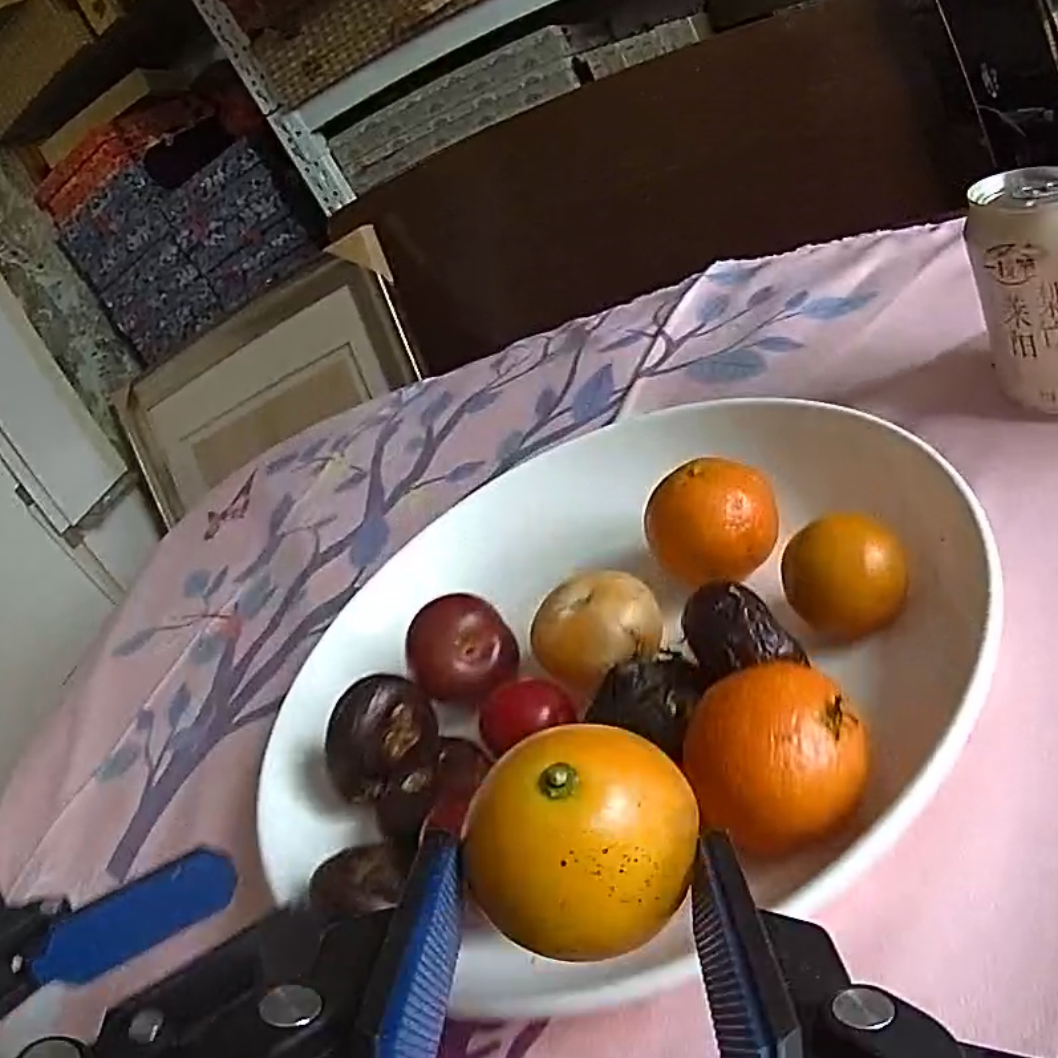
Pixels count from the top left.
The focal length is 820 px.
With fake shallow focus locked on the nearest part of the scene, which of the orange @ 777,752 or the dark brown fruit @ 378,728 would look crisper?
The orange.

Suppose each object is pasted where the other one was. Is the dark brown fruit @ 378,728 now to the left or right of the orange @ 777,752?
Right.

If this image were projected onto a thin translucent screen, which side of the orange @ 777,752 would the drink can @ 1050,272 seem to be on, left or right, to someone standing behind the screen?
Left.

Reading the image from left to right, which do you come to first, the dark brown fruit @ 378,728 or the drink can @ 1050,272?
The dark brown fruit.

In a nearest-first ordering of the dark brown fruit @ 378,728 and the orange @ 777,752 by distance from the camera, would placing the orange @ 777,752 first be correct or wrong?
Correct.

